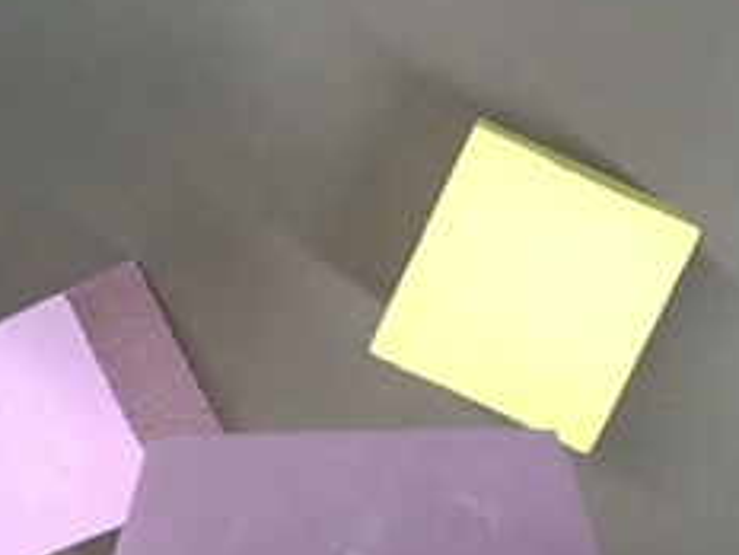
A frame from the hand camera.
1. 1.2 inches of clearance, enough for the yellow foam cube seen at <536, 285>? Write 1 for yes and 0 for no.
0
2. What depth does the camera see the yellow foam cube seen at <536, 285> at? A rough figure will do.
Its depth is about 30 centimetres.
